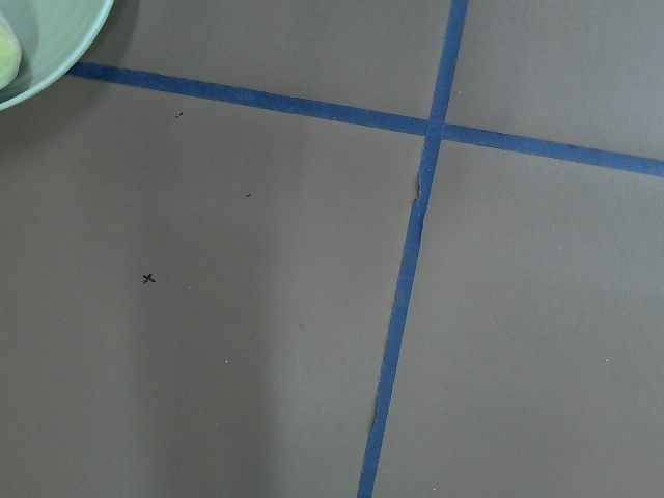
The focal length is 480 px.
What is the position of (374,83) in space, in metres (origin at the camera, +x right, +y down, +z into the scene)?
(0.025, -0.102, 0.299)

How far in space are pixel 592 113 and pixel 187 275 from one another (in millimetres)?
279

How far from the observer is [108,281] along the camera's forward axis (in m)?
0.31

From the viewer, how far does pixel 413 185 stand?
1.007ft

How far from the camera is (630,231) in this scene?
0.31m

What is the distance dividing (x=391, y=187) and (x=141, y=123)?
0.16 meters

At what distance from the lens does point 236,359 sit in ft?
1.05

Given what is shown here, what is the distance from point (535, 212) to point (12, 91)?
12.73 inches

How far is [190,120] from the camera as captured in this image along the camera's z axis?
0.30 metres

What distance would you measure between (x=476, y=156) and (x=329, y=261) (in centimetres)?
11.6

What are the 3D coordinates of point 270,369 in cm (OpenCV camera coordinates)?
(-4.2, 8.2, 32.2)

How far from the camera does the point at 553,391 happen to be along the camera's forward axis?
12.79 inches

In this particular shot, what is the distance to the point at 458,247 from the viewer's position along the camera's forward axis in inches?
12.29

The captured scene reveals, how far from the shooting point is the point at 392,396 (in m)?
0.32

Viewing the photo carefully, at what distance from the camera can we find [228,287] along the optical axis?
0.31 m

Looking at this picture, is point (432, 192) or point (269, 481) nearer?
point (432, 192)

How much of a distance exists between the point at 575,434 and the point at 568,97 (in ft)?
0.74

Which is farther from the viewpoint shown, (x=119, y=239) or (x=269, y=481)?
(x=269, y=481)

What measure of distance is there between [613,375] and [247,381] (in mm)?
247

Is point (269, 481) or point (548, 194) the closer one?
point (548, 194)

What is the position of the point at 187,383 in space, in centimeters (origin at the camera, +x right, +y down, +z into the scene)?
(-9.8, 9.1, 32.2)
